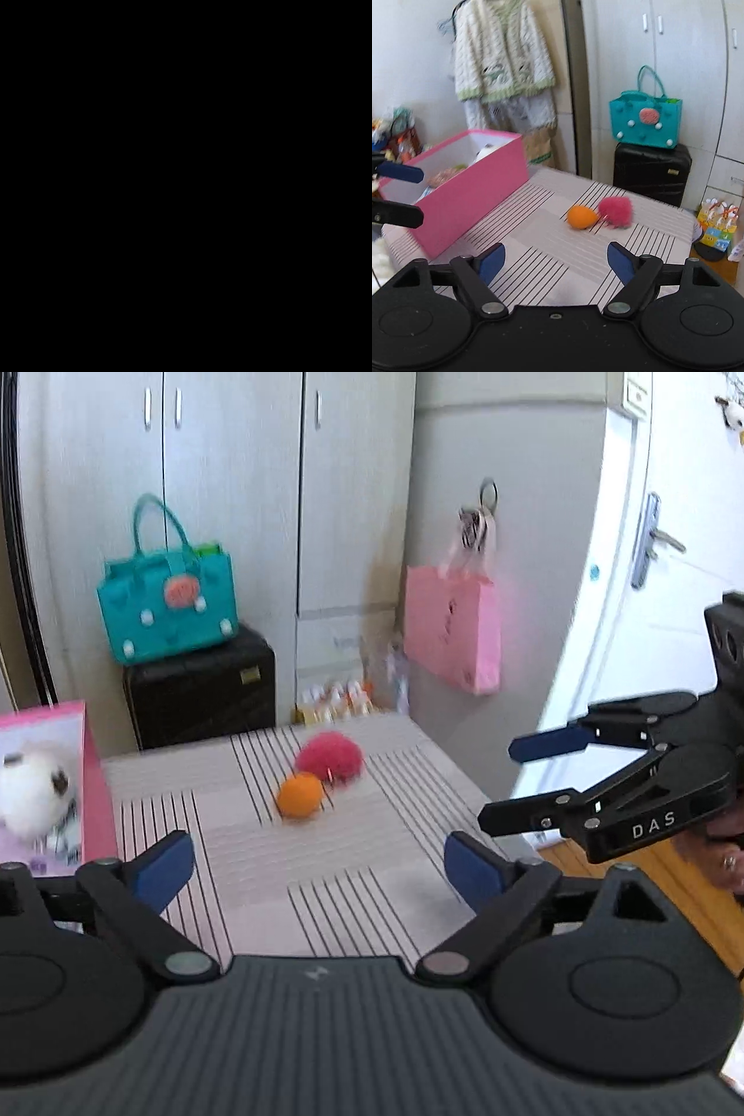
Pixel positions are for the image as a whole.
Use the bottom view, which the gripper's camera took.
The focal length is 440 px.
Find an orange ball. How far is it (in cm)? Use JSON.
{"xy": [301, 796], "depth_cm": 38.6}
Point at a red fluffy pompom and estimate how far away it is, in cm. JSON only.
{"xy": [330, 753], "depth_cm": 43.2}
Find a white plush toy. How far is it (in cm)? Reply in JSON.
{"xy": [31, 790], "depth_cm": 29.0}
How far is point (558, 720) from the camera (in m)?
0.895
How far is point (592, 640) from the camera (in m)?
0.786
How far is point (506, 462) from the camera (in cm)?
79.8
